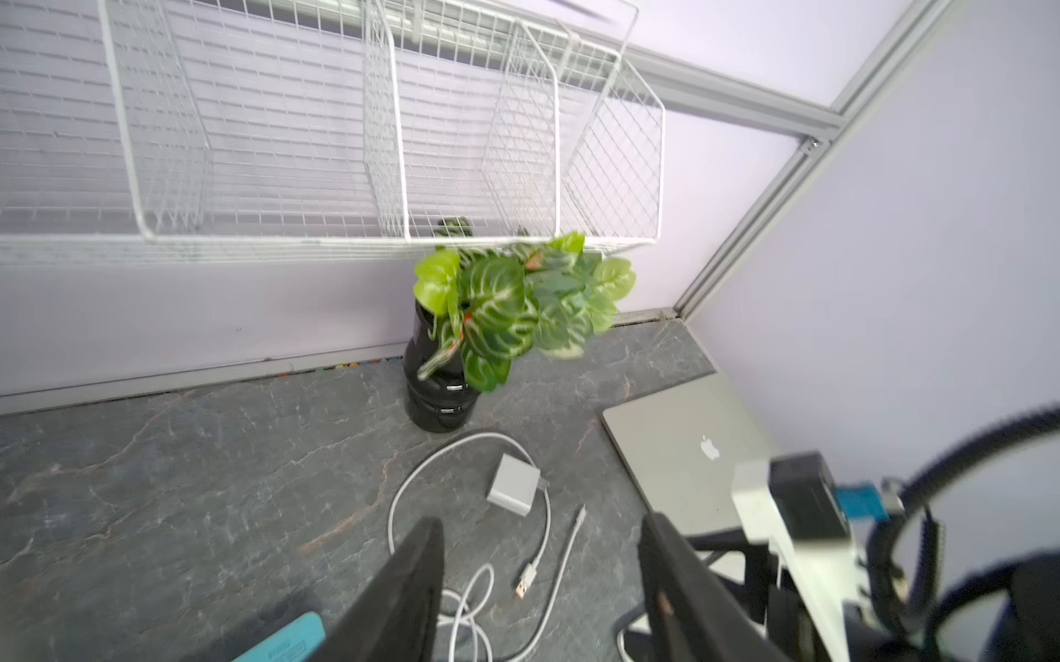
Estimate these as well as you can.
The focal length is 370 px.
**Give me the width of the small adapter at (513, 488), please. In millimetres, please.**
50

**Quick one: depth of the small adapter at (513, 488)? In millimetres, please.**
437

